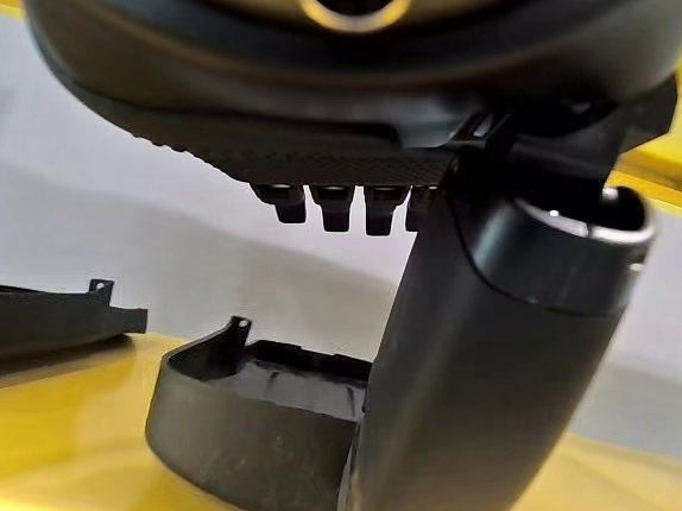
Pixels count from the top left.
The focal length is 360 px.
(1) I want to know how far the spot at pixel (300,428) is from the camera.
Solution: ~12.1 centimeters.
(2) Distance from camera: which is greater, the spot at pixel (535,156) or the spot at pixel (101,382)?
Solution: The spot at pixel (101,382).
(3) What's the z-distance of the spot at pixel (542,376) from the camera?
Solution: ~5.9 centimeters.
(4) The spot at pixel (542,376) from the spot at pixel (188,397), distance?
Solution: ~11.7 centimeters.
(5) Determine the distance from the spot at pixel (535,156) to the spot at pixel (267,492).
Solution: ~12.8 centimeters.
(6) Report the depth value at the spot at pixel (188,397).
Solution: ~13.0 centimeters.
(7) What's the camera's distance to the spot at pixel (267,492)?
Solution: ~12.1 centimeters.
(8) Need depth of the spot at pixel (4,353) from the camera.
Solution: ~20.2 centimeters.
